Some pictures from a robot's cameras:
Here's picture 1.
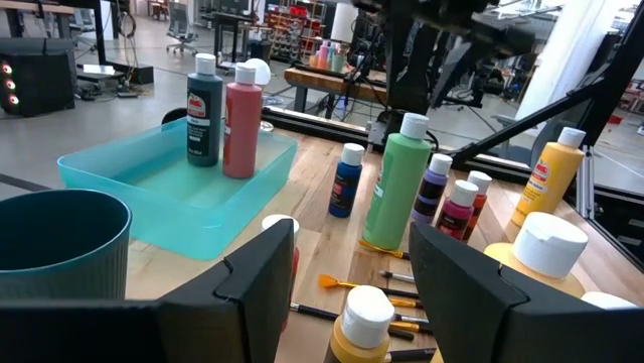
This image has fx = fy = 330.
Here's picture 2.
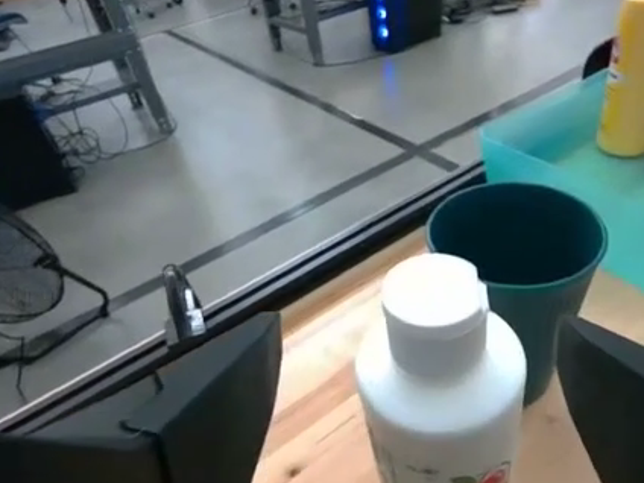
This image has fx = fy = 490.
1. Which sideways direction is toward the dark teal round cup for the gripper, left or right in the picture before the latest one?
Left.
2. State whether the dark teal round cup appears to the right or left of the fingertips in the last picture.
Right.
